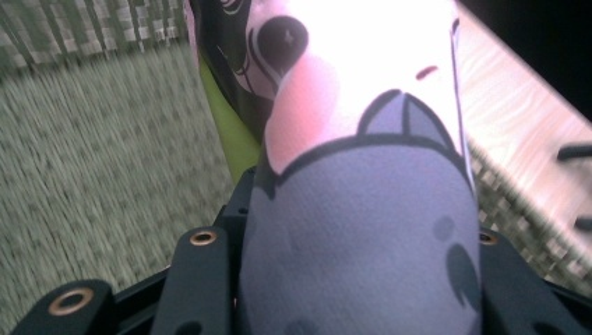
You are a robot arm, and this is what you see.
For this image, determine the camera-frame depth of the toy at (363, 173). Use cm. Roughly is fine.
5 centimetres
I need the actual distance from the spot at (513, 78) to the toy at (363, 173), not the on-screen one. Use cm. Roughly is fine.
53 centimetres
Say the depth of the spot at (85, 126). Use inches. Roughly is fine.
9 inches
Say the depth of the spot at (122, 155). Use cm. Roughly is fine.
22 centimetres
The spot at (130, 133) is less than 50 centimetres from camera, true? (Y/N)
Y
